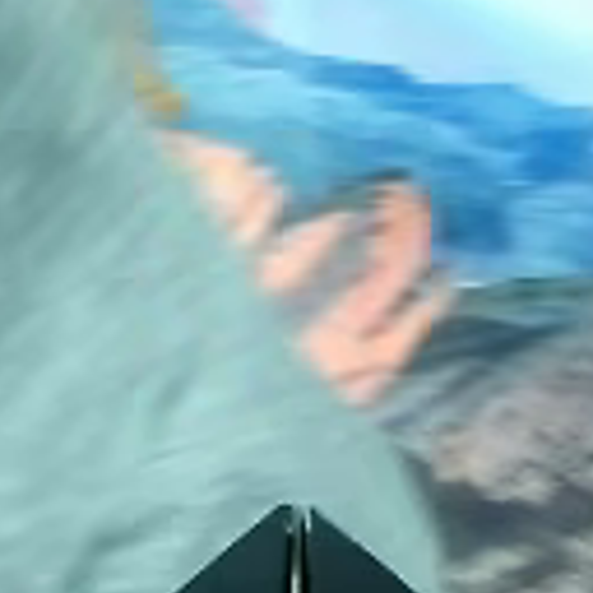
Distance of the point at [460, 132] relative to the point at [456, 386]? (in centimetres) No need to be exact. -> 24 centimetres.
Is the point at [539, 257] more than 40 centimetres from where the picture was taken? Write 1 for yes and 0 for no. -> 1
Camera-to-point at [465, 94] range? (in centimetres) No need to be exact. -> 82 centimetres.
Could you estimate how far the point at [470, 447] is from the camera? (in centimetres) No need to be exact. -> 61 centimetres.
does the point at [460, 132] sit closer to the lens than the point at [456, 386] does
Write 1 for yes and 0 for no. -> 0
